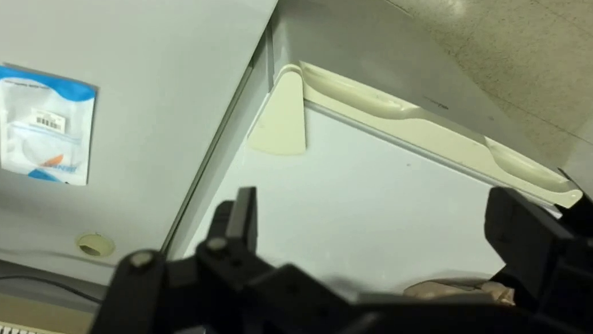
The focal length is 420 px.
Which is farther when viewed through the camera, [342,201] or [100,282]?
[100,282]

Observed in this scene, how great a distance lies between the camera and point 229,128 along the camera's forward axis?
25.55 inches

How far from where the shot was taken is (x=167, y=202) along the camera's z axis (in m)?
0.78

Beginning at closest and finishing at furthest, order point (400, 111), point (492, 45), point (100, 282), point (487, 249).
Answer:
1. point (400, 111)
2. point (487, 249)
3. point (100, 282)
4. point (492, 45)

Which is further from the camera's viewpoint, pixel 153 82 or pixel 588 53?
pixel 588 53

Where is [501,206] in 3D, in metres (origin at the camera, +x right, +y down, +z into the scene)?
(0.074, 0.014, 0.152)

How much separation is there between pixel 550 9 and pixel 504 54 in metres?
0.18

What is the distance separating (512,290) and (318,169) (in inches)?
17.04

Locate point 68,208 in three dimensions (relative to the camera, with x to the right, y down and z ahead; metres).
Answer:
(-0.424, 0.077, 0.782)

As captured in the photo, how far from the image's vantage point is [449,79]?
80.6 cm

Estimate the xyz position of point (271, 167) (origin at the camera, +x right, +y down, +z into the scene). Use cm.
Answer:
(-3.5, 0.0, 58.4)

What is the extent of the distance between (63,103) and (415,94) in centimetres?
53.5

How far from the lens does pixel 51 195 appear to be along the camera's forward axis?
2.497 ft

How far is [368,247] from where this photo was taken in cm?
69.6

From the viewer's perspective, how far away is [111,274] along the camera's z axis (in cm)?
90.4

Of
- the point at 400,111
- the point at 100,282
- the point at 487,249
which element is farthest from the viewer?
the point at 100,282

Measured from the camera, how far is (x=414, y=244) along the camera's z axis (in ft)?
2.28

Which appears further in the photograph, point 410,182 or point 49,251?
point 49,251

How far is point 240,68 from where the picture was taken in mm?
623

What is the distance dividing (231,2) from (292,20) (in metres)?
0.11

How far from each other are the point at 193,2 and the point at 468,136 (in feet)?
1.35

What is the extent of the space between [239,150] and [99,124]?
0.882 feet

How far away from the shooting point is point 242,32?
0.59 m
